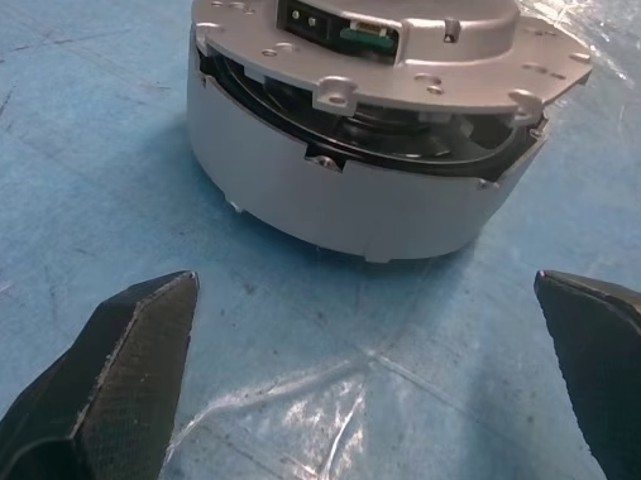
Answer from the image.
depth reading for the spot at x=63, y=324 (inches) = 3.8
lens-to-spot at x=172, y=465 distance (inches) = 3.3
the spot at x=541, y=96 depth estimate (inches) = 3.8
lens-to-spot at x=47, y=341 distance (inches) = 3.7
